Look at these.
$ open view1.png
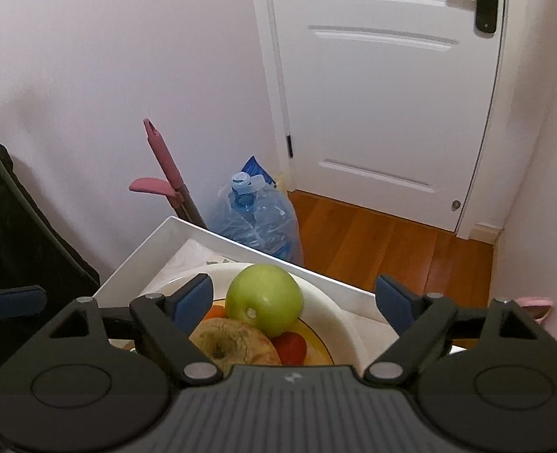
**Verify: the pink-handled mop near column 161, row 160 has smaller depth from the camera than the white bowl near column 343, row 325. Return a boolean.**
False

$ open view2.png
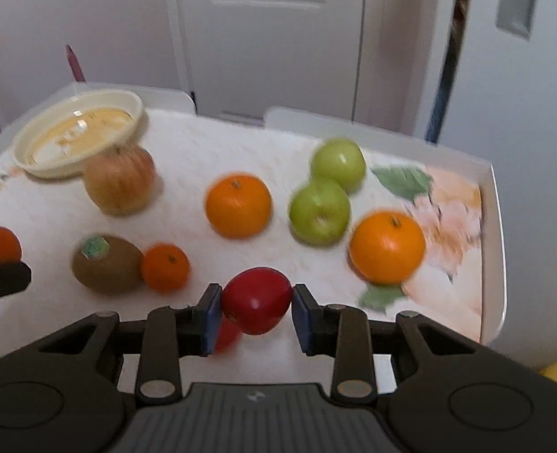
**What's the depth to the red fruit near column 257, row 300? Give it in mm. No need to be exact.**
About 131 mm.

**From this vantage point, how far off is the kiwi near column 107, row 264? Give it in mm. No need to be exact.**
About 230 mm.

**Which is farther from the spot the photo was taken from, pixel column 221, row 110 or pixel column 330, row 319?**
Pixel column 221, row 110.

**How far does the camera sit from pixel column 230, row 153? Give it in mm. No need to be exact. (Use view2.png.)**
About 376 mm.

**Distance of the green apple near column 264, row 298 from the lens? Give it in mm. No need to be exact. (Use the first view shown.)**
About 200 mm.

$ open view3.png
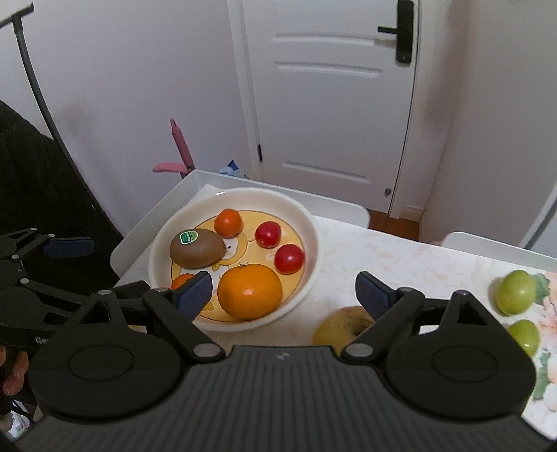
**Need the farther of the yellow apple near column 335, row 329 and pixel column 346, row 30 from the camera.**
Pixel column 346, row 30.

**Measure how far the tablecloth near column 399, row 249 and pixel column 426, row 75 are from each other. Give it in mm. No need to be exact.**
About 894 mm.

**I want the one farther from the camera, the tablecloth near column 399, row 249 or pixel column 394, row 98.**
Pixel column 394, row 98.

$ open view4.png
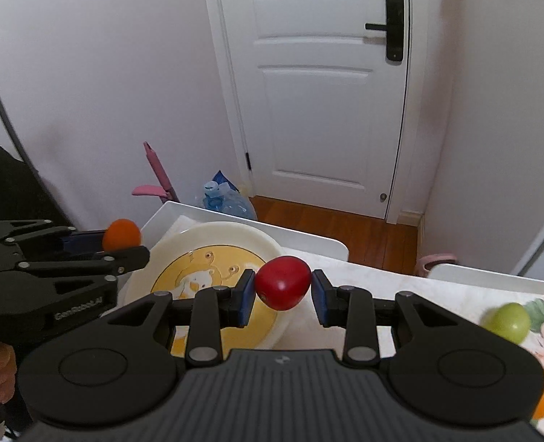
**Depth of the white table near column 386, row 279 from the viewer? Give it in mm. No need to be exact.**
About 295 mm.

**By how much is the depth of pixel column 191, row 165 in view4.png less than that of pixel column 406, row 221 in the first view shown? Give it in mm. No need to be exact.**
183 mm.

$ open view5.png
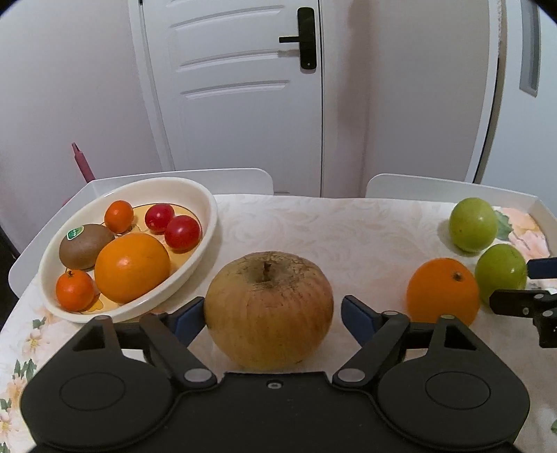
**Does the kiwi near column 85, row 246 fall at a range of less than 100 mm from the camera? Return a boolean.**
False

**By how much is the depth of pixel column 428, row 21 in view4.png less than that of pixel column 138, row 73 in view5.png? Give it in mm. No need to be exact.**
274 mm.

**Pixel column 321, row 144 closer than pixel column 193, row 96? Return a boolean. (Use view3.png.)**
False

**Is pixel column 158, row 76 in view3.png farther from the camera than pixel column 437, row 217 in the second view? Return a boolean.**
True

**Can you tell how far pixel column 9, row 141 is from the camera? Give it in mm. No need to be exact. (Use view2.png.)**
About 385 mm.

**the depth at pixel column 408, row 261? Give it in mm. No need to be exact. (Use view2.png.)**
About 234 mm.

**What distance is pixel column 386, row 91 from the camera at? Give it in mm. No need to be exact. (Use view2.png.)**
About 1138 mm.

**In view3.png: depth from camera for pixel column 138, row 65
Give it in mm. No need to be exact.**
About 640 mm.

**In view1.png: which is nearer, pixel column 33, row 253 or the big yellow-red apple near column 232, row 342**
The big yellow-red apple near column 232, row 342.

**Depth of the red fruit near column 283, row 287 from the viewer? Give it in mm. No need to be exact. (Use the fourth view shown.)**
About 130 mm.

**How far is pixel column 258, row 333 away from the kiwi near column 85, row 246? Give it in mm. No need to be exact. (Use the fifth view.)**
About 196 mm.

